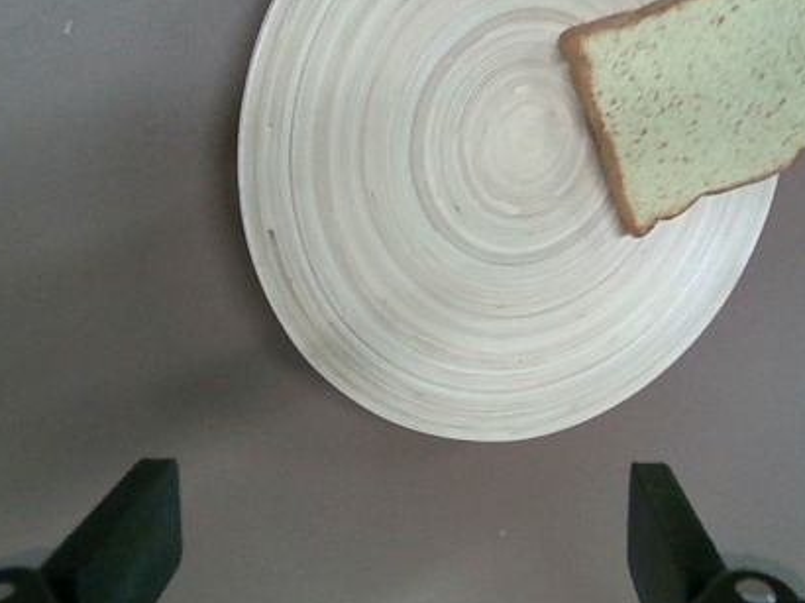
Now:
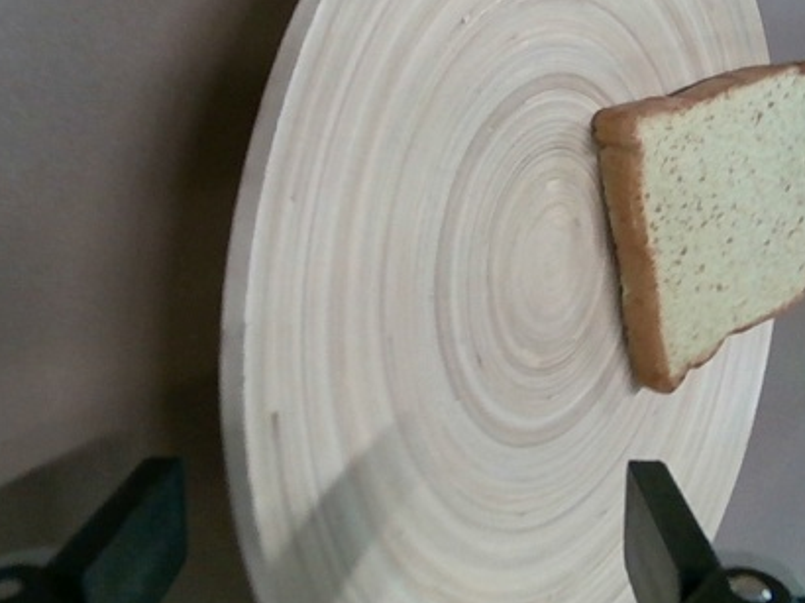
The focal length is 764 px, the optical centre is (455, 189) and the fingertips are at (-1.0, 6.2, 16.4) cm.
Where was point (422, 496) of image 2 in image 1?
[405, 285]
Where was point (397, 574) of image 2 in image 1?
[382, 324]
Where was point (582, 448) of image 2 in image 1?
[564, 271]
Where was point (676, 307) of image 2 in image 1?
[639, 174]
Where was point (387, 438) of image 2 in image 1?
[373, 249]
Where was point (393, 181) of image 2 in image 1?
[361, 104]
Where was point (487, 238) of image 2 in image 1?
[457, 130]
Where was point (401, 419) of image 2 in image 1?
[385, 240]
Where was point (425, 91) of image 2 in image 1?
[379, 47]
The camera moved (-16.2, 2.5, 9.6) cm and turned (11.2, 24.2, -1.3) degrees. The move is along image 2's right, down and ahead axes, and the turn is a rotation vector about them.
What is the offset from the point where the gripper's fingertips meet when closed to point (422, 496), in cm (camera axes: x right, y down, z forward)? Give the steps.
Same point in image 1: (405, 285)
Lens distortion: small
Corrected for the turn = (405, 285) rotated by (-11.2, -24.2, 1.3) degrees = (32, 464)
Shift in x = 32 − 422 = -390 px
Pixels from centre = 32 − 455 = -423 px
Depth = (focal length × move right − pixels from centre × move ahead) / shift = (764 × (-16.2) − (-423) × 9.6) / (-390) = (-12376.8 − (-4060.8)) / (-390) = -8316 / (-390) = 21.3 cm
Right of the camera = (x − centre x) × depth / focal length = (422 − 455) × 21.3 / 764 = -0.9 cm
Down from the camera = (y − centre y) × depth / focal length = (496 − 189) × 21.3 / 764 = 8.6 cm
From the fingertips = (right, down, depth) − fingertips = (-0.9, 8.6, 21.3) − (-1.0, 6.2, 16.4) = (0.1, 2.4, 4.9) cm
Between the fingers? no
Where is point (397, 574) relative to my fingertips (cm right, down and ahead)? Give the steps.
Same point in image 1: (382, 324)
Lens distortion: small
Corrected for the turn = (382, 324) rotated by (-11.2, -24.2, 1.3) degrees = (-4, 516)
Shift in x = -4 − 397 = -401 px
Pixels from centre = -4 − 455 = -459 px
Depth = (focal length × move right − pixels from centre × move ahead) / shift = (764 × (-16.2) − (-459) × 9.6) / (-401) = (-12376.8 − (-4406.4)) / (-401) = -7970.4 / (-401) = 19.9 cm
Right of the camera = (x − centre x) × depth / focal length = (397 − 455) × 19.9 / 764 = -1.5 cm
Down from the camera = (y − centre y) × depth / focal length = (574 − 189) × 19.9 / 764 = 10.0 cm
From the fingertips = (right, down, depth) − fingertips = (-1.5, 10.0, 19.9) − (-1.0, 6.2, 16.4) = (-0.5, 3.8, 3.5) cm
Between the fingers? no
